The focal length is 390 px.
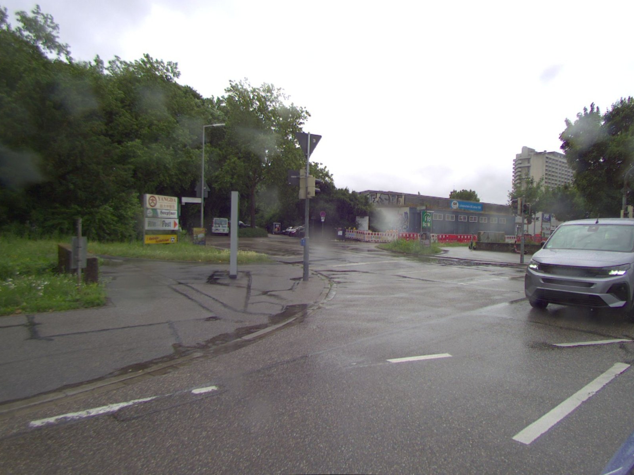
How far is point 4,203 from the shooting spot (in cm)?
2145

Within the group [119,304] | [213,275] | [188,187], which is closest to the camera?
[119,304]

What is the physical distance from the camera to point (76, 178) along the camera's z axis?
23.0 m

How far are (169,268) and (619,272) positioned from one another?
1194 cm

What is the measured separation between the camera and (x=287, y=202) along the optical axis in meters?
73.0

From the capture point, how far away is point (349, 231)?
45.3 m

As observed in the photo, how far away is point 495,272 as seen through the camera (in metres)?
14.3

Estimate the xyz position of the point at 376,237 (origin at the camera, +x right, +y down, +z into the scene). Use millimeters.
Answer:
(6349, -35, 41476)

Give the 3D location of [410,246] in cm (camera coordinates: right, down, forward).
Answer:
(591, 56, 2460)

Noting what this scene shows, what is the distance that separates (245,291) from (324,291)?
74.6 inches

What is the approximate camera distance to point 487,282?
456 inches

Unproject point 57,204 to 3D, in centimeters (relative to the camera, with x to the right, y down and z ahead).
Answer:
(-1500, -185, 2342)

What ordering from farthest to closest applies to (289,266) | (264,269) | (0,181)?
(0,181) > (289,266) > (264,269)

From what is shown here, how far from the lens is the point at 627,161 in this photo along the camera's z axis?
2610cm

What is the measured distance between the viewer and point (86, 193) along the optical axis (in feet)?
74.9

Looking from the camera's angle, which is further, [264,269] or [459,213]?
[459,213]

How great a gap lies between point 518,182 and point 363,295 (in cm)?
3396

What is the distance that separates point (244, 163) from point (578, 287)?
130 feet

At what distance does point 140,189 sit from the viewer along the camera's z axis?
40.7m

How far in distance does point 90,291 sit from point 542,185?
37752mm

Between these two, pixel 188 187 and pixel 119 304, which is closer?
pixel 119 304

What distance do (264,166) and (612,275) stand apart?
3698cm
